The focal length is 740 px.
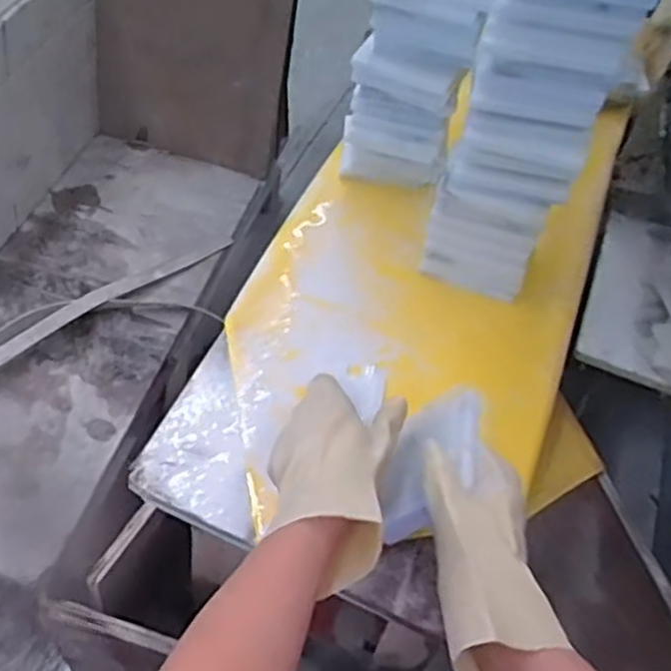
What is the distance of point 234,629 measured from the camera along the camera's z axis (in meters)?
0.354

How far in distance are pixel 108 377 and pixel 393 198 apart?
2.246 ft

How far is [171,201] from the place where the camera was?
5.131ft

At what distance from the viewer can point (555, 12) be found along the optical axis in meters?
0.548

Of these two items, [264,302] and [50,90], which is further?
[50,90]

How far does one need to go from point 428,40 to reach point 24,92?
0.922 m

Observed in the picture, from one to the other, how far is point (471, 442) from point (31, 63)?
1150 mm

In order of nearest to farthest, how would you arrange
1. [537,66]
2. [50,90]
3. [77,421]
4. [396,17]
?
[537,66], [396,17], [77,421], [50,90]

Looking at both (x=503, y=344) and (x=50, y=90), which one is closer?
(x=503, y=344)

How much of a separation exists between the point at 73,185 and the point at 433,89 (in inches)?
41.94

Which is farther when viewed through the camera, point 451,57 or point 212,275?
point 212,275

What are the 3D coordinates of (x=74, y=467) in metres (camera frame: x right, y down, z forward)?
(-0.426, 0.215, 1.176)

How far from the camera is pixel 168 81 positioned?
1.568 meters

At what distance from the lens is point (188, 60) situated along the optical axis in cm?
153.0

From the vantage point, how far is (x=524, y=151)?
0.644 metres

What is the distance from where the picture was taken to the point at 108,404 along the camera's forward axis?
1.247 m

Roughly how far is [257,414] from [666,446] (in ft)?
3.229

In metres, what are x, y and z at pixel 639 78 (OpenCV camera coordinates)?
(0.373, -0.319, 0.950)

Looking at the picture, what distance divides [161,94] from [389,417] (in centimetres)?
128.5

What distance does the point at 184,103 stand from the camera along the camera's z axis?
1.593 meters

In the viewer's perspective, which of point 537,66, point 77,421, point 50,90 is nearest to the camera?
point 537,66

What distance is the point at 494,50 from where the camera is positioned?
0.590 m

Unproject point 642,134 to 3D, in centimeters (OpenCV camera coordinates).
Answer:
(35.0, -23.2, 88.6)
